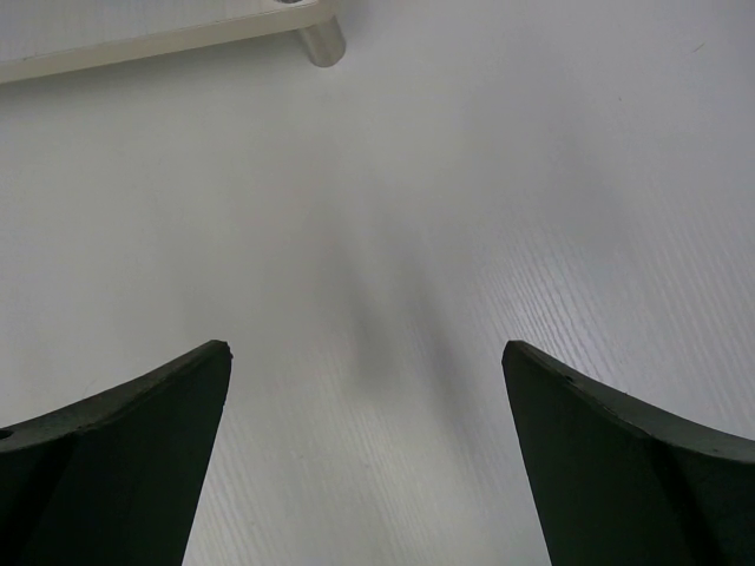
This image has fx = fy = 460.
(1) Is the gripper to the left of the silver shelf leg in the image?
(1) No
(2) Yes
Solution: (1) No
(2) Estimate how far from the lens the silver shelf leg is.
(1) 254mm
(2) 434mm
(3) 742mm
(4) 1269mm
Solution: (1) 254mm
